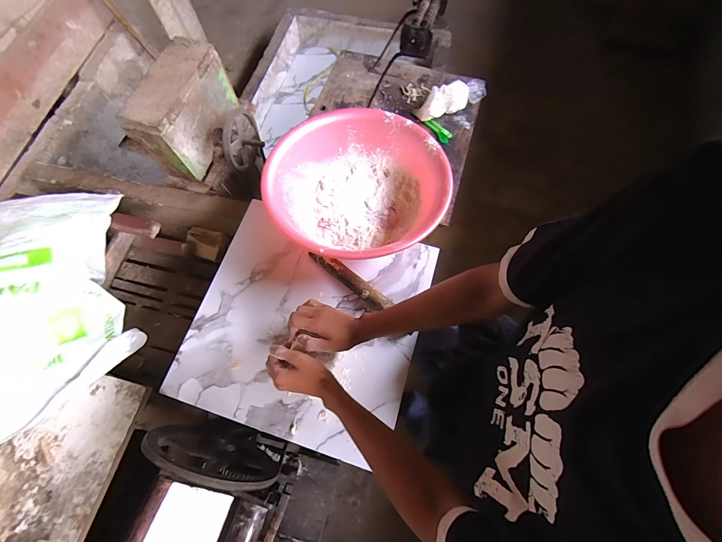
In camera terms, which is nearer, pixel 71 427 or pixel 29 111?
pixel 71 427

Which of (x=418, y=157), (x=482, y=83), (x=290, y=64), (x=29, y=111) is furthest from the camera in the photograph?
(x=290, y=64)

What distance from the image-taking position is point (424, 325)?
1.633ft

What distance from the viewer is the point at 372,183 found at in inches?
32.06

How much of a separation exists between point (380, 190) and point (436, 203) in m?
0.185

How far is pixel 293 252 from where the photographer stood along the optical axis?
74.8 cm

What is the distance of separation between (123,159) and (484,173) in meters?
1.892

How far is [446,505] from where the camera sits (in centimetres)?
36.4

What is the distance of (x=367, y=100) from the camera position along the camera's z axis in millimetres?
933

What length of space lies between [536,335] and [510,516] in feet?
0.558

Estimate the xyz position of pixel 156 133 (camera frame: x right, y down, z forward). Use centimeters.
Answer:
(-55.9, -37.5, 83.9)

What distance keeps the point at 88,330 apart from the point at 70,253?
21.8 cm

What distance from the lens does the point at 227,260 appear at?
2.408ft

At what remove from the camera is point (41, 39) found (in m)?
1.187

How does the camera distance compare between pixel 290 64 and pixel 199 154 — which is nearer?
pixel 199 154

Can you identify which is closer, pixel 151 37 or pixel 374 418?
pixel 374 418

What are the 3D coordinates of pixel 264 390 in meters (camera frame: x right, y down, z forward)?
(-0.202, 0.250, 0.645)

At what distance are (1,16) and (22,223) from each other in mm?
871

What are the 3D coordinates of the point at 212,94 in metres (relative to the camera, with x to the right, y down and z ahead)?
(-0.484, -0.575, 1.002)

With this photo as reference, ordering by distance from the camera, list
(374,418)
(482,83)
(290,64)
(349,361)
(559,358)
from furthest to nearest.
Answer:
(290,64)
(482,83)
(349,361)
(374,418)
(559,358)

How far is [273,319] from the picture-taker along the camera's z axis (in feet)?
2.285

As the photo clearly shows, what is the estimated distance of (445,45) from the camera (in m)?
1.911

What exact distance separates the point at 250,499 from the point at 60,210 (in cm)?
96.5
